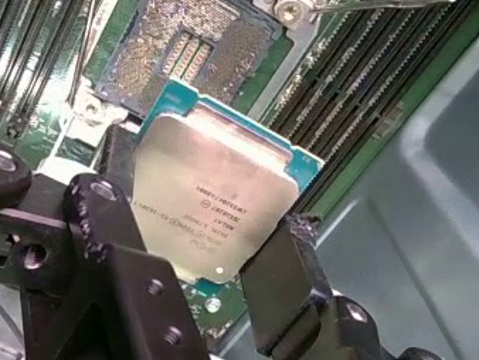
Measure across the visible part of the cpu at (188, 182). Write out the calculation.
Real size: about 4.2 cm
Opposite edges: (134, 151), (272, 230)
Size in the image = sqrt((272 - 134)^2 + (230 - 151)^2) = 159 px
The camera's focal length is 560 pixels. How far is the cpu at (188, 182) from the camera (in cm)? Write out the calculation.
Distance from the camera = focal length * real size / size in the image = 560 * 4.2 / 159 = 14.8 cm
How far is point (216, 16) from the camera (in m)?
0.21
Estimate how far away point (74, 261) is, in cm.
10.6
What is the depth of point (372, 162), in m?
0.24
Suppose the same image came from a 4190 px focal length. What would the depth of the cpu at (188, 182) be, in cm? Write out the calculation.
Distance from the camera = focal length * real size / size in the image = 4190 * 4.2 / 159 = 110.7 cm
